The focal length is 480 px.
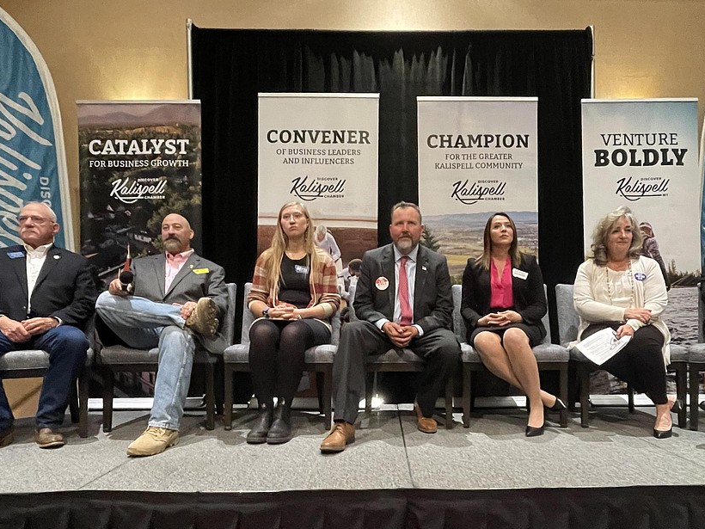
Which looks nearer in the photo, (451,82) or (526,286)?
(526,286)

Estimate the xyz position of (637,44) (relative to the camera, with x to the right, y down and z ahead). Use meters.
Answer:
(2.24, -1.71, 3.73)

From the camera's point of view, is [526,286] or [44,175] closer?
[526,286]

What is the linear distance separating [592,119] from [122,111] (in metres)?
3.28

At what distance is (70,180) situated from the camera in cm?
386

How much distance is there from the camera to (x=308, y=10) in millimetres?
3903

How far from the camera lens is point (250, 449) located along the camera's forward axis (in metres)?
2.10

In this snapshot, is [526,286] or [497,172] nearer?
[526,286]

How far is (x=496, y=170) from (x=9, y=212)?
3.30 m

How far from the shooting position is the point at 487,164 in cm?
340

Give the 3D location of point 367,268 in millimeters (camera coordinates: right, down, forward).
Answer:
(93, 33, 2669)

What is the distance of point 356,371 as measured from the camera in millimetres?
2237

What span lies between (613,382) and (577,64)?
7.70 feet

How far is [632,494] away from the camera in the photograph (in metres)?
1.46

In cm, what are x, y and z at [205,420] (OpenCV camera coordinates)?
(-82, 89, 269)

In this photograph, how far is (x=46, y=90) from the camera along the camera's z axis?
3.54m

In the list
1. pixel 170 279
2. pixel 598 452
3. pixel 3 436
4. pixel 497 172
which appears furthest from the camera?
pixel 497 172

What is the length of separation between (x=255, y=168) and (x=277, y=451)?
7.31ft

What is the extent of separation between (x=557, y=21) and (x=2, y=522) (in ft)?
14.5

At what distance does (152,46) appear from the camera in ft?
12.9

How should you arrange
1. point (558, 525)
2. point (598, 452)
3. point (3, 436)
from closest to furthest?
point (558, 525) → point (598, 452) → point (3, 436)

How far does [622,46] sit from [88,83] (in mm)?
4101

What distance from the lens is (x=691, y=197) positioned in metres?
3.22
